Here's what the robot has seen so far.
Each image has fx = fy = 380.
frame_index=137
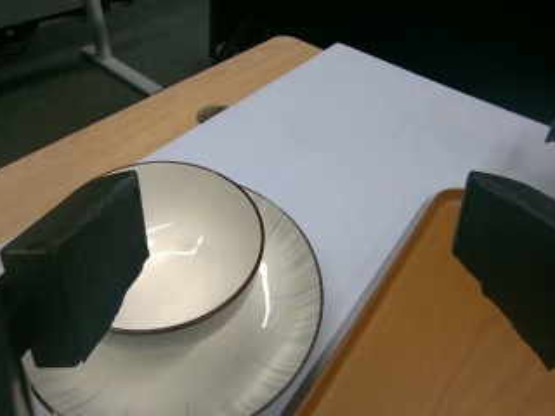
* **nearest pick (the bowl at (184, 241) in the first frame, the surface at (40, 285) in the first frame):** the surface at (40, 285) in the first frame
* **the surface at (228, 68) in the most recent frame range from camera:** 20.4 inches
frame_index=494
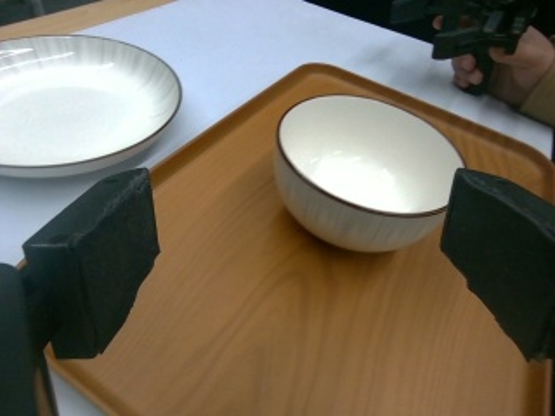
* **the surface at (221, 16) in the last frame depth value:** 20.0 inches
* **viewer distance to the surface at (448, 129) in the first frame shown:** 17.2 inches
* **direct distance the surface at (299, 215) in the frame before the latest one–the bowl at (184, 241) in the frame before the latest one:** 3.9 inches
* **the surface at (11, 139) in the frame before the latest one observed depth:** 53.1 inches
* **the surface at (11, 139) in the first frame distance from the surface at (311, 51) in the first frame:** 50.4 inches
